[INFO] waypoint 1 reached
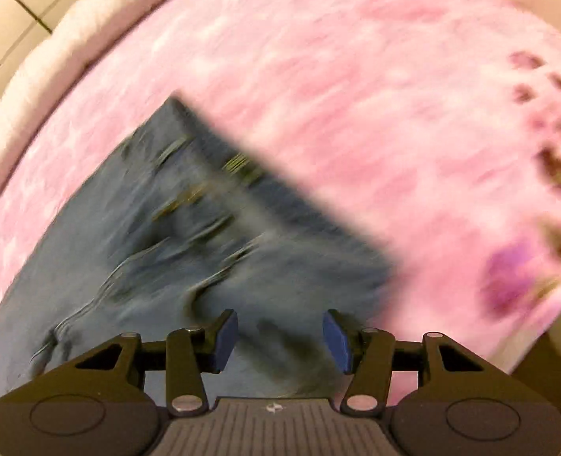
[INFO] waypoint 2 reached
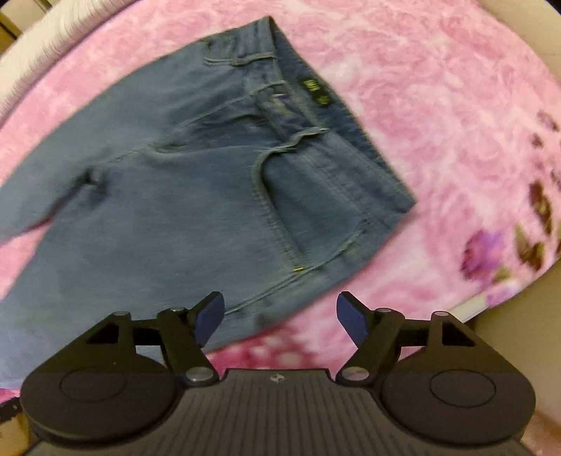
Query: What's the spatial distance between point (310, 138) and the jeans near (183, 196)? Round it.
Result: Close to 0.12 metres.
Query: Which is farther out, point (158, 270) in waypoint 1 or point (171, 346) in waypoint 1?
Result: That would be point (158, 270) in waypoint 1.
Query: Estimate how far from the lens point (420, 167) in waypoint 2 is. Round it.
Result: Depth: 0.21 metres.
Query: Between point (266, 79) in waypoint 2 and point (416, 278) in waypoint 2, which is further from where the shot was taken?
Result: It would be point (266, 79) in waypoint 2.
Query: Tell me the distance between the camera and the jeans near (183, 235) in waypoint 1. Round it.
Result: Close to 0.22 metres.
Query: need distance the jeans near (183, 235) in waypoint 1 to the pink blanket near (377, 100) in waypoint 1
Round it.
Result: ~0.20 metres
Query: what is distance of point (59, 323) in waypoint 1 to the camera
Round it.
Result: It's roughly 0.24 metres from the lens.
